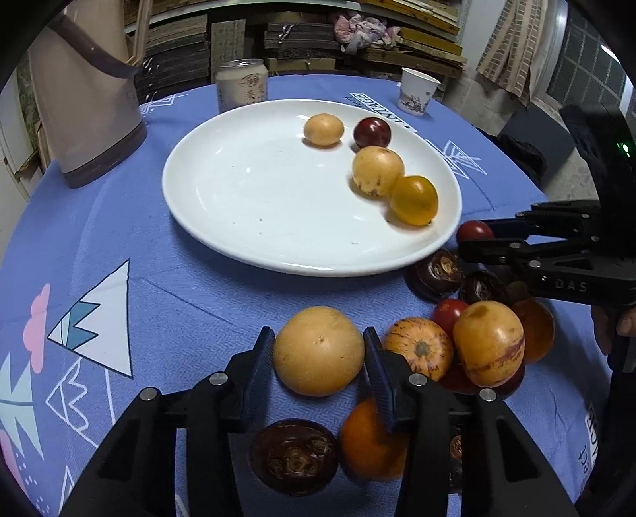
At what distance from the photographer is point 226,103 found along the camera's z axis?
0.747 ft

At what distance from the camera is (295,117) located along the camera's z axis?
9.94 inches

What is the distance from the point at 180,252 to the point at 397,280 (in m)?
0.16

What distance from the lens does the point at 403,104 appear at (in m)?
0.36

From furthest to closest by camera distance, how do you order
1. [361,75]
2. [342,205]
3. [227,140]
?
[361,75]
[227,140]
[342,205]

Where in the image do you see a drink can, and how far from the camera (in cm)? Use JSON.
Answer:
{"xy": [241, 86], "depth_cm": 21.0}

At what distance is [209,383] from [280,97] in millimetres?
421

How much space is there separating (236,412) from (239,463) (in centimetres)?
6.6

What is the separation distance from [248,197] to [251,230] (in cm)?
3.8

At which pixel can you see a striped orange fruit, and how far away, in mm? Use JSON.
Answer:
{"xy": [418, 348], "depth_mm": 112}

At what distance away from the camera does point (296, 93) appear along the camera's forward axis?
0.35 m

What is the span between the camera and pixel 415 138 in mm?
230

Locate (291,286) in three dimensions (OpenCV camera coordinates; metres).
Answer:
(-0.017, 0.010, 0.154)

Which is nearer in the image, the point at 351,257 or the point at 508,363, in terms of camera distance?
the point at 508,363

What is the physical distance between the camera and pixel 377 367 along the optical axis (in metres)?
0.09

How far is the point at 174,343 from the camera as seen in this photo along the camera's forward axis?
0.12 m

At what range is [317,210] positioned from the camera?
181mm

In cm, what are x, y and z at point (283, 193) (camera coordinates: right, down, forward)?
(-2.8, -6.2, 18.9)

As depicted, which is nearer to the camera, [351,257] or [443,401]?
[443,401]

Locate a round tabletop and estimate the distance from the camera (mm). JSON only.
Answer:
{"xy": [119, 223], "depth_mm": 168}

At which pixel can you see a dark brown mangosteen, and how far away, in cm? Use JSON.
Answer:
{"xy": [294, 455], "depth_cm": 8.5}

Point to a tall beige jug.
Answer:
[85,103]

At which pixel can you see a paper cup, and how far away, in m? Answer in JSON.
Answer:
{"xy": [417, 92], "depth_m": 0.322}
